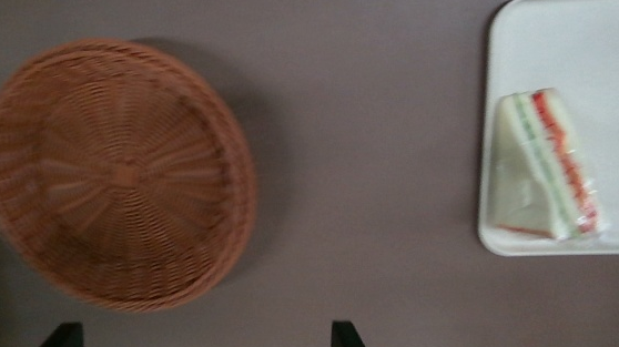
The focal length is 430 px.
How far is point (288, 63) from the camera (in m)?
0.439
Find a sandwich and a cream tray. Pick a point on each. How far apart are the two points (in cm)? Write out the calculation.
Sandwich: at (544, 165), depth ≈ 39.9 cm
Cream tray: at (562, 39), depth ≈ 40.5 cm
Difference in the image plane ≈ 12.2 cm
Depth difference = 40.5 - 39.9 = 0.6 cm
Total distance = sqrt(difference in the image plane^2 + depth difference^2) = sqrt(12.2^2 + 0.6^2) = 12.2 cm
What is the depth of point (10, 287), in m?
0.555
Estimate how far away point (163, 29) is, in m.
0.443
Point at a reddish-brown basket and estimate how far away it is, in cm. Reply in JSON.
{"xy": [114, 175], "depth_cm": 48.0}
